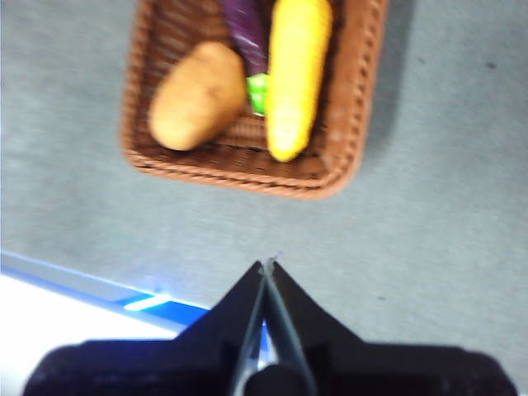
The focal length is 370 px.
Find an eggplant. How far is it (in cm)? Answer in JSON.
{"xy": [245, 37], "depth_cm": 29.8}
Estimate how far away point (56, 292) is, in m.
0.399
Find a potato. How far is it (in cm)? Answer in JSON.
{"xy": [197, 96], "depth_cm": 28.2}
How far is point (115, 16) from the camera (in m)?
0.389
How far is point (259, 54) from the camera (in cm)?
29.9
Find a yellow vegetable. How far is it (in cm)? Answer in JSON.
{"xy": [295, 75], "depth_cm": 28.5}
